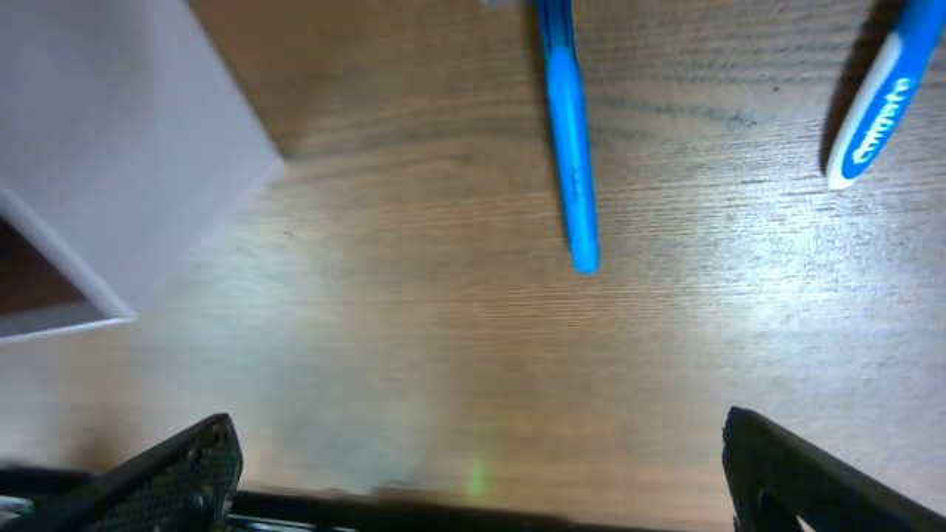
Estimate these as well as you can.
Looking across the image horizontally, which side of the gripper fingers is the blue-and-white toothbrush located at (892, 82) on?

right

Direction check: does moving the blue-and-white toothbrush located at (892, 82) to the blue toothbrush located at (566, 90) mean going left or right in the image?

left

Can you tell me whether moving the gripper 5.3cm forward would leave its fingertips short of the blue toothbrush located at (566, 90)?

yes

